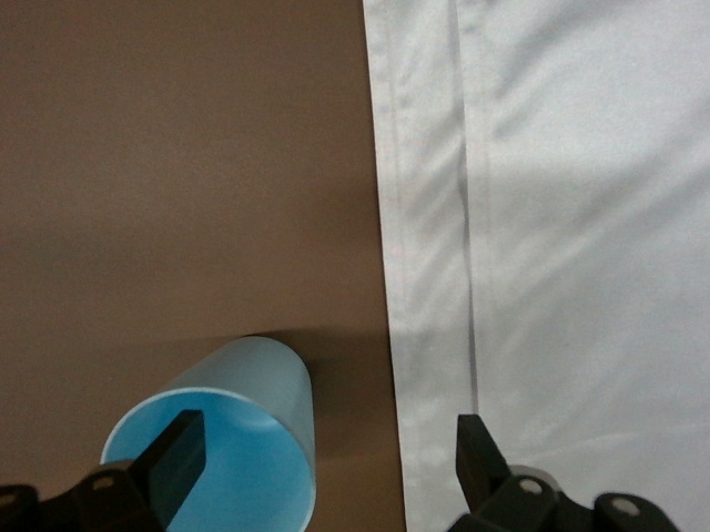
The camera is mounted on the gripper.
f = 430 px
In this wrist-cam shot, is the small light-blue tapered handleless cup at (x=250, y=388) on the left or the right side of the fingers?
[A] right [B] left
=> B
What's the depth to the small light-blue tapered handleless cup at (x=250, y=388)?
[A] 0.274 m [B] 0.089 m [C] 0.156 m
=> C
